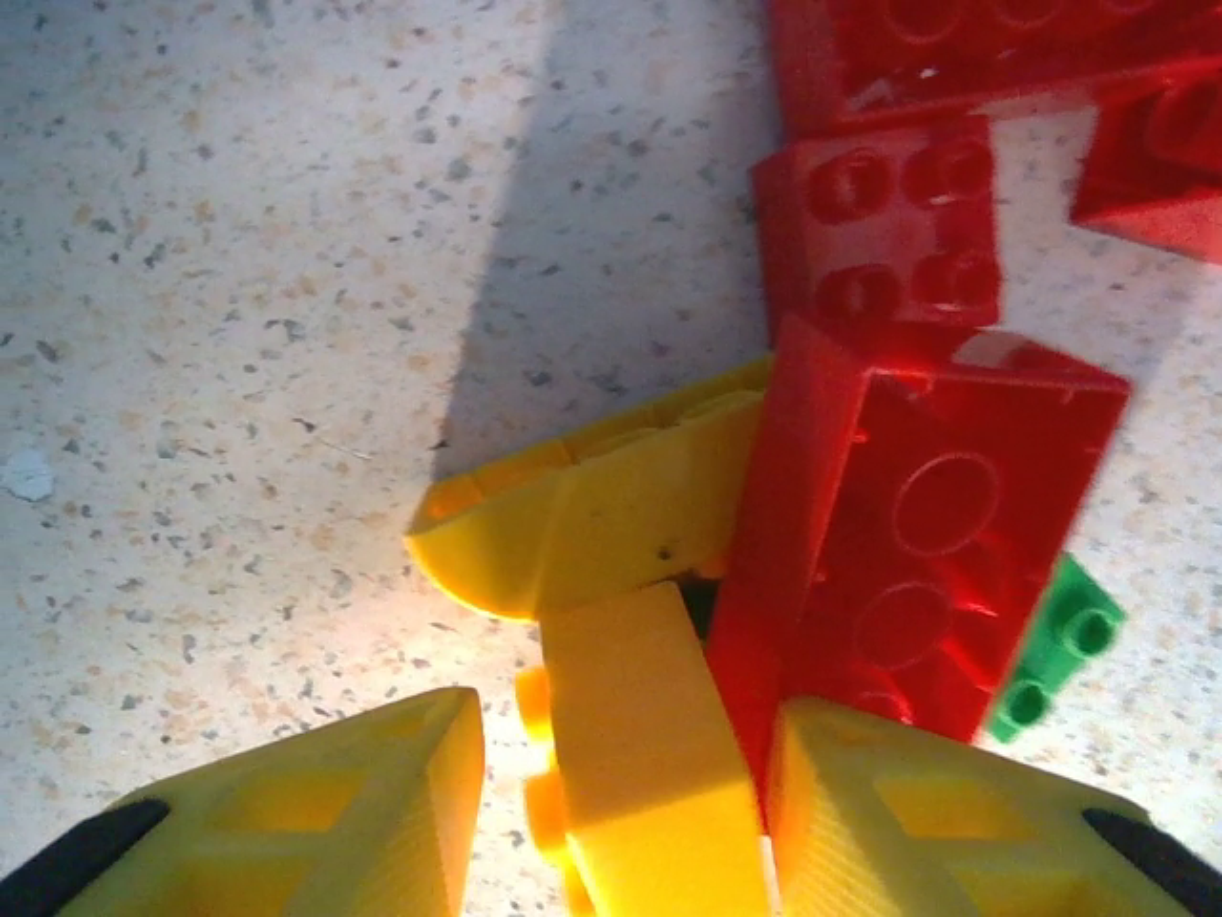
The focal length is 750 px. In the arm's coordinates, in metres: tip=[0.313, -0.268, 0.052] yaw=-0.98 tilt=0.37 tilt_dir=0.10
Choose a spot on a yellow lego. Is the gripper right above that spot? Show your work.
Yellow lego: pixel (631, 669)
Spot straight below the gripper: (621, 730)
Offset right in the picture: about 0.000 m
Offset up in the picture: about 0.009 m
Picture right, in the arm's axes = (cos(yaw), sin(yaw)) = (cos(-0.98), sin(-0.98)) = (0.557, -0.830)
Picture up, in the arm's axes = (-sin(yaw), cos(yaw)) = (0.830, 0.557)
Move = offset right * picture right + offset up * picture up = 0.000 * (0.557, -0.830) + 0.009 * (0.830, 0.557) = (0.007, 0.005) m
Target = tip + move = (0.313, -0.268) + (0.007, 0.005) = (0.320, -0.263) m
Length of the move = sqrt(0.007^2 + 0.005^2) = 0.009 m
Lined up (within 0.02 m)? 0.009 < 0.02, so yes
